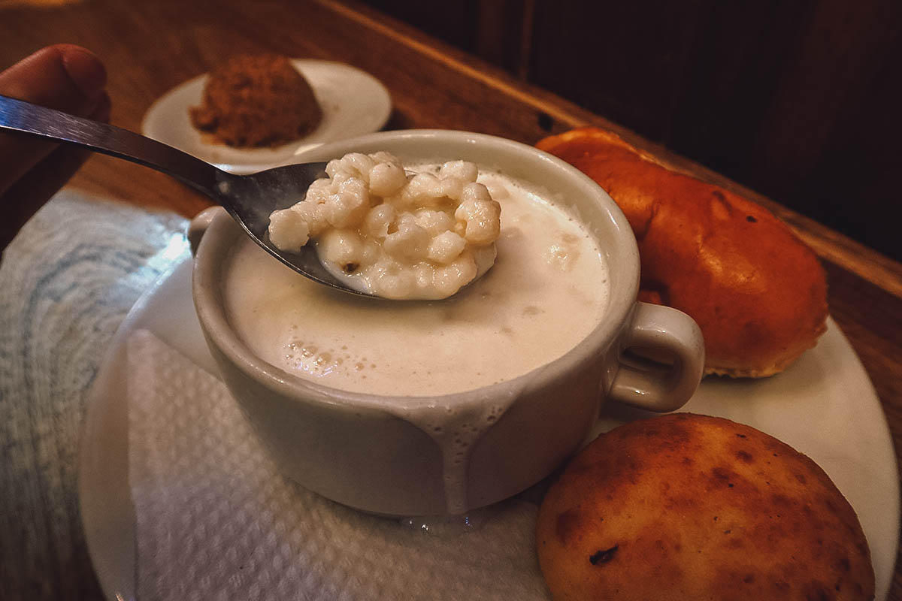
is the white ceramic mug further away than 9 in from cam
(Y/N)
N

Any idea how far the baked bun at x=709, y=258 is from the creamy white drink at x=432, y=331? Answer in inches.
Just about 3.6 in.

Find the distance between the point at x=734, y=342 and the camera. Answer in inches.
It's roughly 9.1 in from the lens.

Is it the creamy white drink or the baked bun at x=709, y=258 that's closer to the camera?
The creamy white drink is the nearer one.

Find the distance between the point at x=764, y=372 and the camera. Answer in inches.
Somewhere near 9.2 in.

